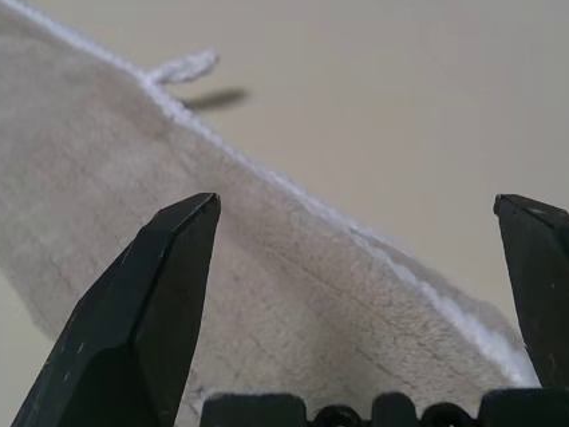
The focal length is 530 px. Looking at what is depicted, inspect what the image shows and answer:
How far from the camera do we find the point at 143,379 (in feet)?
0.273

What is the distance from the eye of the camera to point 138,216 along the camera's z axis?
0.252 metres

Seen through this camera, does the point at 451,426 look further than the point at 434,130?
No

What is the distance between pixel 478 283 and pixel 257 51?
218 millimetres

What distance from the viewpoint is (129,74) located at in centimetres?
33.5

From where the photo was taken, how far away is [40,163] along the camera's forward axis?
11.24 inches

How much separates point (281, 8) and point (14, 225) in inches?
9.72

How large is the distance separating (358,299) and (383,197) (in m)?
0.068

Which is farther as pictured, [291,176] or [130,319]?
[291,176]

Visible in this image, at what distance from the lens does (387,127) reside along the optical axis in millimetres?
293

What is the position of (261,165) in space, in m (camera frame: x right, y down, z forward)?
(-0.011, -0.025, 0.274)

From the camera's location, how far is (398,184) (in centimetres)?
26.4

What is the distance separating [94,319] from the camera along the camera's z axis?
3.25 inches

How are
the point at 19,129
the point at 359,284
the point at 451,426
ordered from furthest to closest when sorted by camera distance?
the point at 19,129, the point at 359,284, the point at 451,426

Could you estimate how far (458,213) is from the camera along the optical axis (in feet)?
0.819

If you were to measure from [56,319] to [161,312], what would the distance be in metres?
0.157

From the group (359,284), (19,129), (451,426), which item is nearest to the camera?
(451,426)

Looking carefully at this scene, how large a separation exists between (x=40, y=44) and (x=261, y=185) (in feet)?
0.753

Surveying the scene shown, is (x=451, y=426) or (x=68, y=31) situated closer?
(x=451, y=426)

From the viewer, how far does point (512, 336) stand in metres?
0.199

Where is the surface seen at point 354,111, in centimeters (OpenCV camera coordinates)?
(4.1, -6.0, 30.5)

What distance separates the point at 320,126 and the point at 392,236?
0.087 m

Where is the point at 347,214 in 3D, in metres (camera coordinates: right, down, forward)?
(0.031, 0.000, 0.254)
